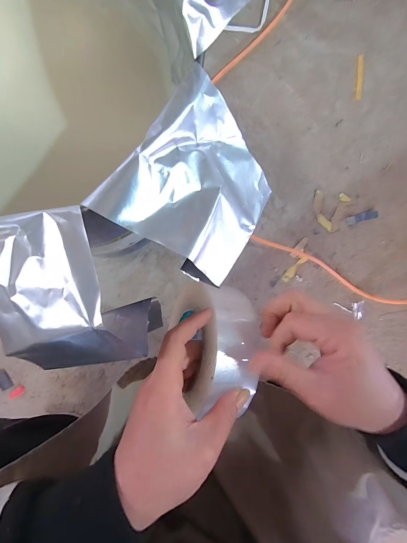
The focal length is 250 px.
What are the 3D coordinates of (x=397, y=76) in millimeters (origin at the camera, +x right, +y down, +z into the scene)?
(477, -480, 608)

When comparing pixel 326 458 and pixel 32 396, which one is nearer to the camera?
pixel 326 458

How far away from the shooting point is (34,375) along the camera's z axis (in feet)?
1.622

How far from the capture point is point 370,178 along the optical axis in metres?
0.615

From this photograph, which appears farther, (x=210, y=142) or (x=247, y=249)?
(x=247, y=249)

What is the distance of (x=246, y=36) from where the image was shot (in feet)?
1.845

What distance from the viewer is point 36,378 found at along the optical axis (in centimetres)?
49.5

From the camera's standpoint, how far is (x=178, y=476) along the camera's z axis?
0.153m

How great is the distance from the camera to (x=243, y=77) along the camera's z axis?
0.566 metres

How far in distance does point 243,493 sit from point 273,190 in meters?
0.534

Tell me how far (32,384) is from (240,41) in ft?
2.831

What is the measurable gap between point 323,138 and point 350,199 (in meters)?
0.161

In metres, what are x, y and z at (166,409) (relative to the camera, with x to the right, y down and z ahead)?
(-0.024, 0.091, 0.163)

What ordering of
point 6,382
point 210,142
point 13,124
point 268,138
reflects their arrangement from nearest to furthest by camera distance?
point 210,142, point 13,124, point 6,382, point 268,138

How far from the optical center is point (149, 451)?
15.4cm

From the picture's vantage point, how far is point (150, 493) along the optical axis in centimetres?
14.7

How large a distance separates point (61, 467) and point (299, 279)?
54.1cm

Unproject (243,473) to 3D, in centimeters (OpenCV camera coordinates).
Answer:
(4.1, 20.7, 25.3)

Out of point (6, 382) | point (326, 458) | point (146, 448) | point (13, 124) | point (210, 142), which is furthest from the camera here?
point (6, 382)

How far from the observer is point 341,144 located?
1.987 ft

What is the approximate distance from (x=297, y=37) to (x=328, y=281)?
580 mm

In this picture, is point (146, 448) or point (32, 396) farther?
point (32, 396)

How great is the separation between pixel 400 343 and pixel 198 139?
72.8 centimetres
